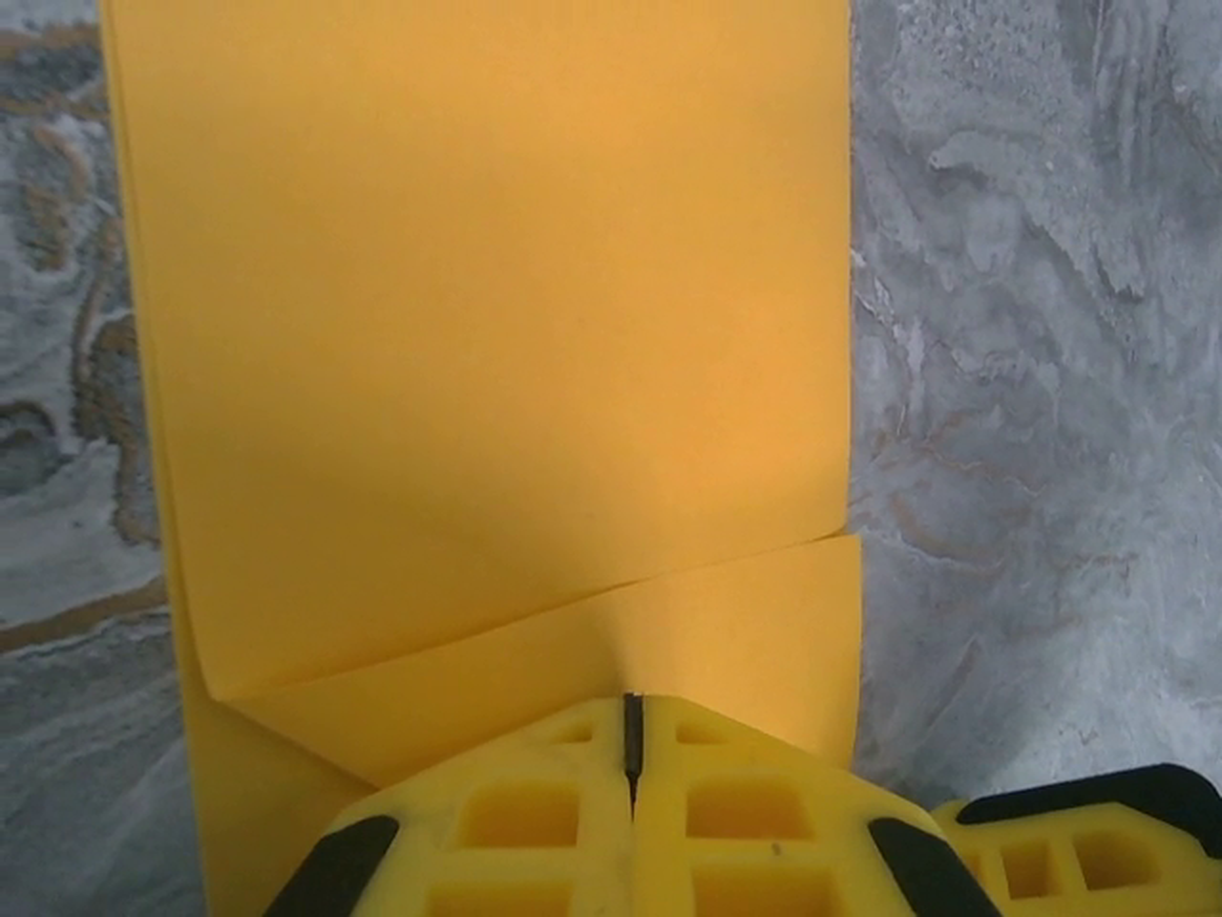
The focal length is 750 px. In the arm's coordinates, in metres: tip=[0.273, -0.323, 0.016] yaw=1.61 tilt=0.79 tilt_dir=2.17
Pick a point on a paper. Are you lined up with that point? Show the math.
Paper: pixel (489, 272)
Spot straight below the gripper: (613, 732)
Offset right in the picture ≈ -0.018 m
Offset up in the picture ≈ 0.055 m
Picture right, in the arm's axes = (cos(yaw), sin(yaw)) = (cos(1.61), sin(1.61)) = (-0.039, 0.999)
Picture up, in the arm's axes = (-sin(yaw), cos(yaw)) = (-0.999, -0.039)
Move = offset right × picture right + offset up × picture up = -0.018 × (-0.039, 0.999) + 0.055 × (-0.999, -0.039) = (-0.054, -0.020) m
New position = tip + move = (0.273, -0.323) + (-0.054, -0.020) = (0.219, -0.343) m
Length of the move = √((-0.054)² + (-0.020)²) = 0.058 m
Lined up (within 0.02 m)? 0.058 ≥ 0.02, so no
